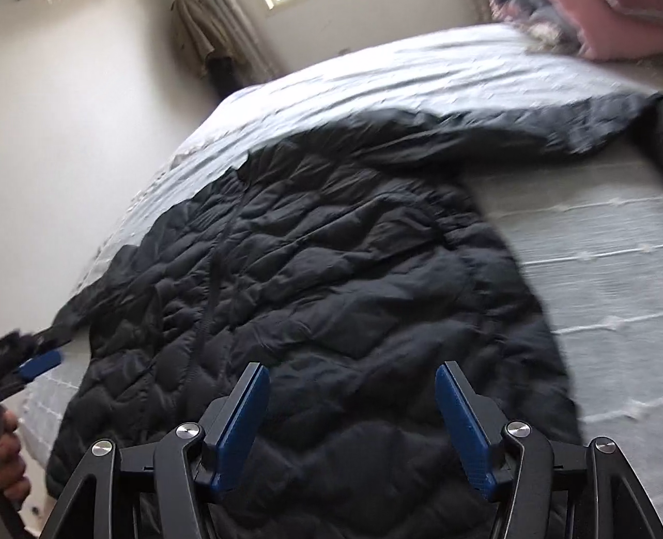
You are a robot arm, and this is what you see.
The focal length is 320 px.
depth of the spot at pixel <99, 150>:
130 cm.
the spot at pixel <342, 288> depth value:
24 cm.
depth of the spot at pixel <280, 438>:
17 cm.
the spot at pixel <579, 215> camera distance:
23 cm.
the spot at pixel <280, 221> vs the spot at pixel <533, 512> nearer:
The spot at pixel <533, 512>.
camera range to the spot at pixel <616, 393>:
13 cm.
